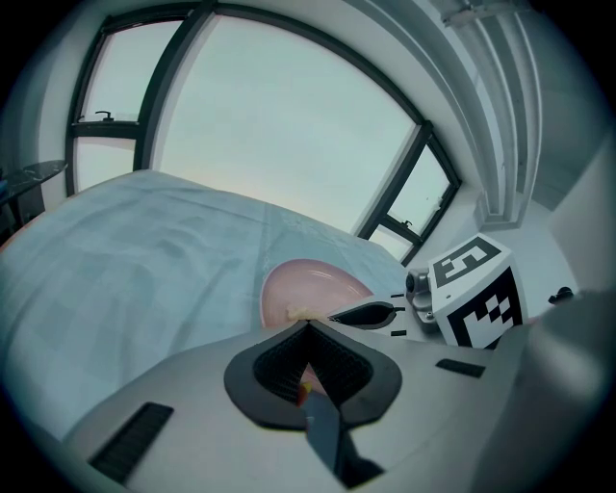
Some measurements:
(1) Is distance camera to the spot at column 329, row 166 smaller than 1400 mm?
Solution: Yes.
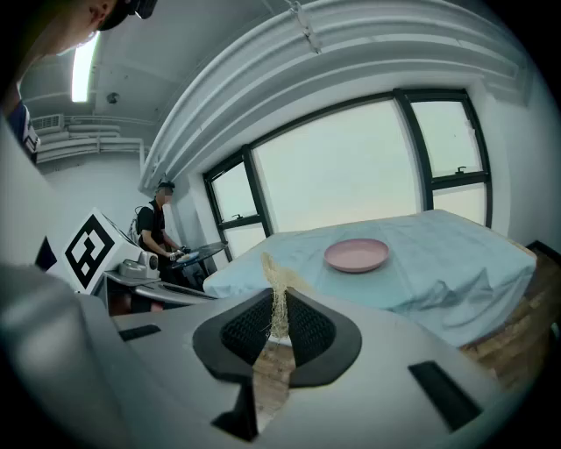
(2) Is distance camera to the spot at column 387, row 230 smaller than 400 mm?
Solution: No.
